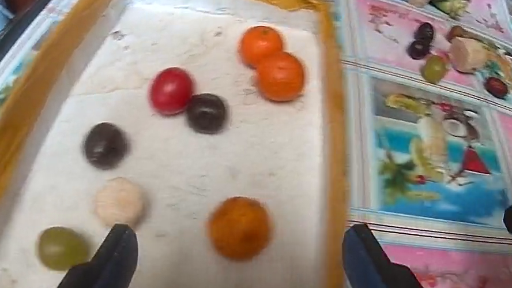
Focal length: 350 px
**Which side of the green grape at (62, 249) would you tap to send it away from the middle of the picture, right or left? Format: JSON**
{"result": "right"}

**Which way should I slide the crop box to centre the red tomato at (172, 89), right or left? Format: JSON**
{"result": "left"}

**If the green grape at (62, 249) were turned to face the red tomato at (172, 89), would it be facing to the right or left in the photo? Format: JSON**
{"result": "right"}

